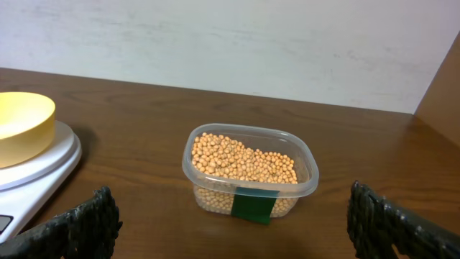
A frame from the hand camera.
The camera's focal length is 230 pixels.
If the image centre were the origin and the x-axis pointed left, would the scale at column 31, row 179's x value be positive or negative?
positive
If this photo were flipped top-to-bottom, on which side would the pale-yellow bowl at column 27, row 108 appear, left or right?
left
